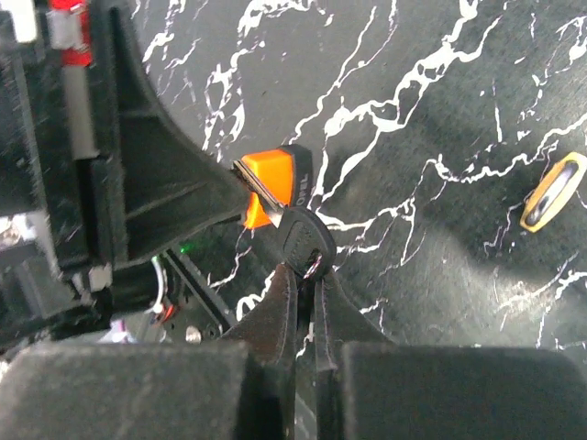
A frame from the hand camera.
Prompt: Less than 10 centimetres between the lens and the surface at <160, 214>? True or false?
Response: false

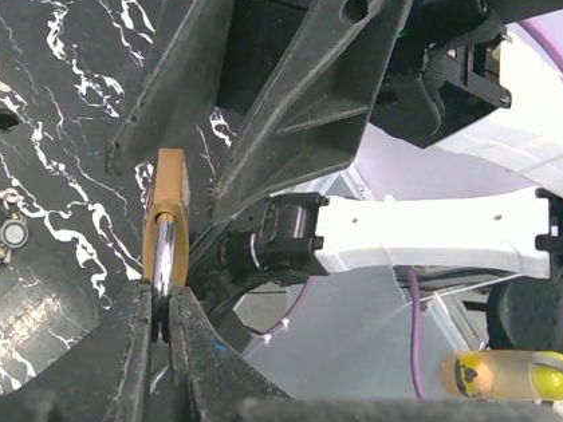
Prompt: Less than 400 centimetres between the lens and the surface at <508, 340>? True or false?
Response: true

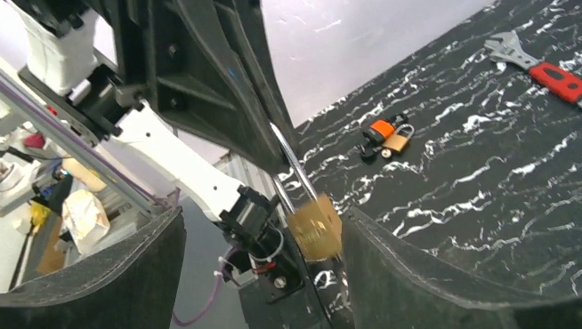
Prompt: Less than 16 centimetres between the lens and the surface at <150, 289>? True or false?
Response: true

